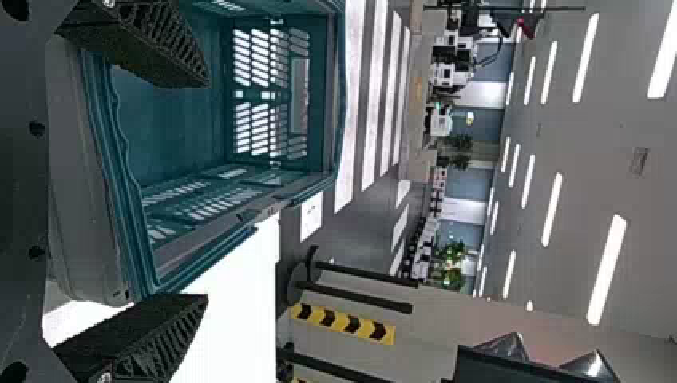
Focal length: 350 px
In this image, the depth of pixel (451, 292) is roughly 298 cm.
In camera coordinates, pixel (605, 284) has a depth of 350 cm.
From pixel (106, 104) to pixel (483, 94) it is 1370 cm.
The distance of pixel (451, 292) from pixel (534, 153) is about 597 cm.
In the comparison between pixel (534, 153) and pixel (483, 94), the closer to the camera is pixel (534, 153).
